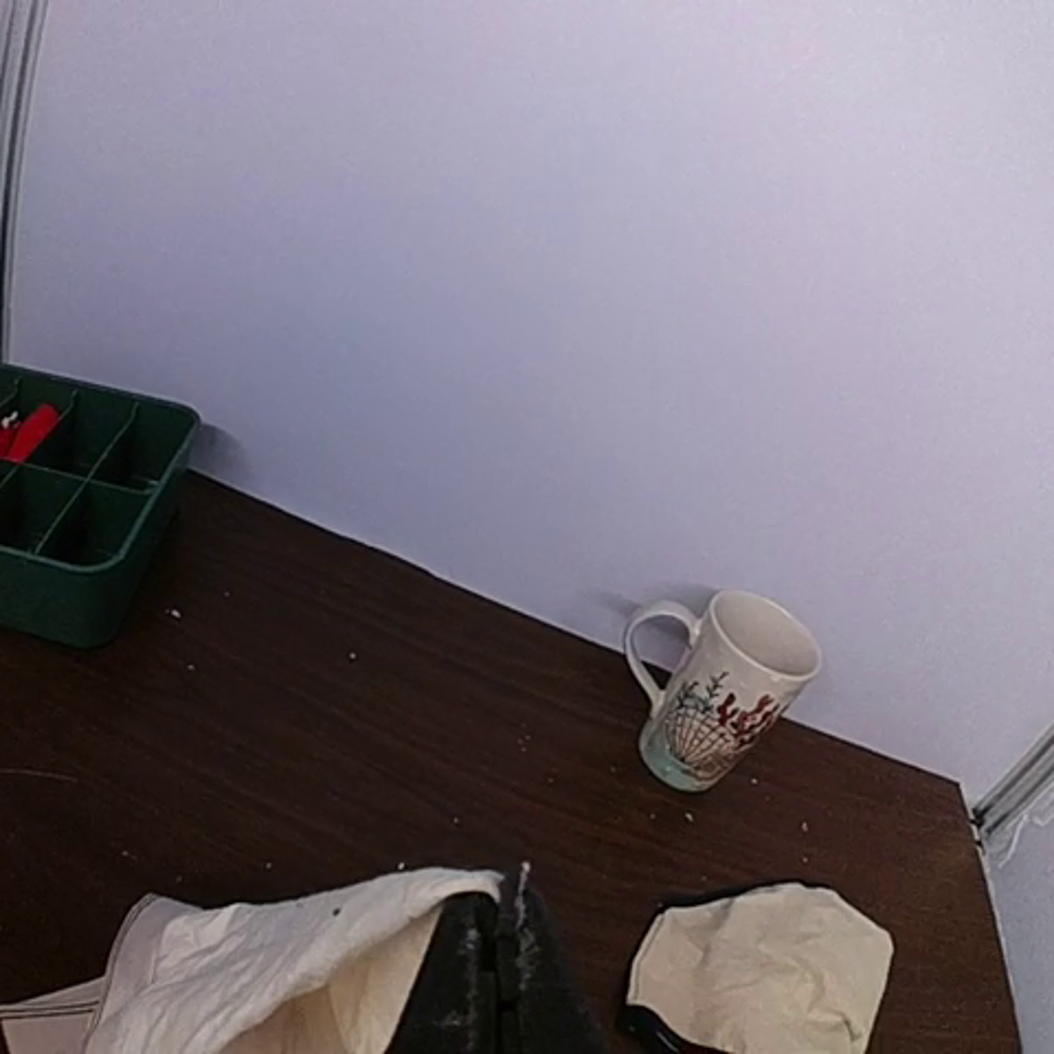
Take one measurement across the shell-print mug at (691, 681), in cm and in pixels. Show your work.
Actual size: about 14.1 cm
Endpoints: (642, 734), (769, 600)
Size in pixels = sqrt((769 - 642)^2 + (734 - 600)^2) = 185 px
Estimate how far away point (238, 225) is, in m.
0.572
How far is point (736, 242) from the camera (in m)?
0.487
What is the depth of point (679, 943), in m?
0.407
